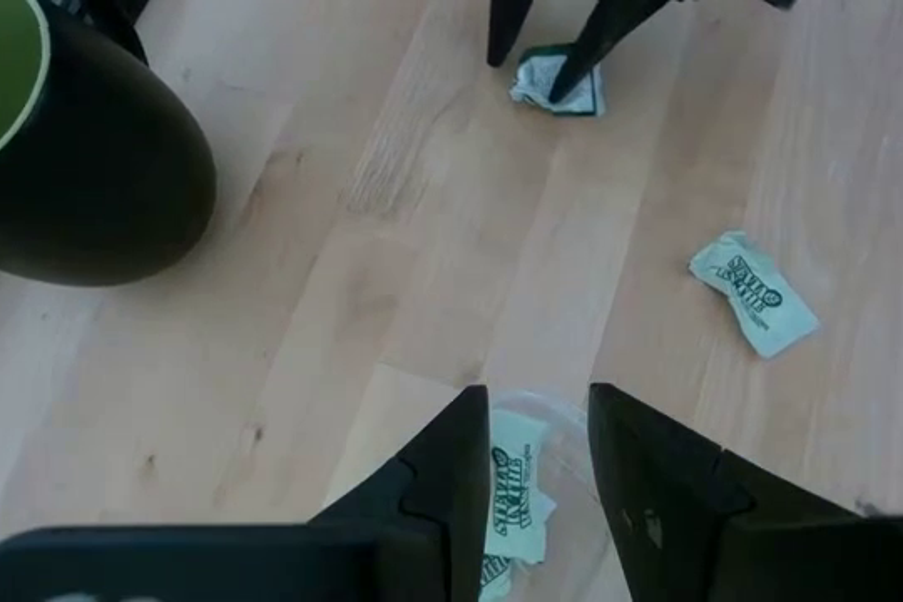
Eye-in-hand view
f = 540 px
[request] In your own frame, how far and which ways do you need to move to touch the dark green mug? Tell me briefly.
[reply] Move 0.151 metres to the left, 0.035 metres up and 0.095 metres forward.
